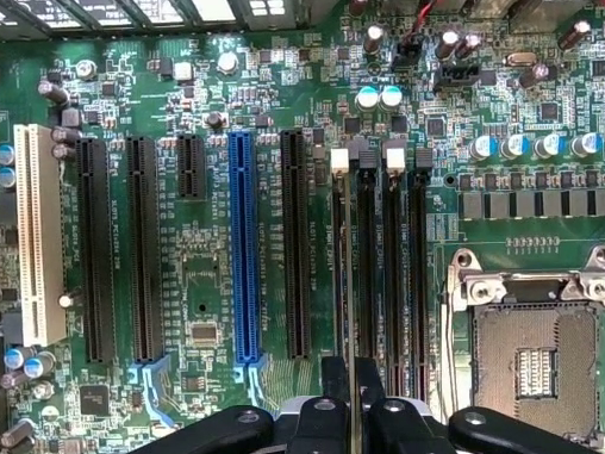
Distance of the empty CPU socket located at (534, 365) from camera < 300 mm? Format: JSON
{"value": true}
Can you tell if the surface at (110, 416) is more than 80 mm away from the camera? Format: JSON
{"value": true}
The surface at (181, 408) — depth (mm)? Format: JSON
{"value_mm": 194}
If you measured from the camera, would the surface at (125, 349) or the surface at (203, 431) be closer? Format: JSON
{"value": "surface at (203, 431)"}
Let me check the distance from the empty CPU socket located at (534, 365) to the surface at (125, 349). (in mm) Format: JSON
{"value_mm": 168}
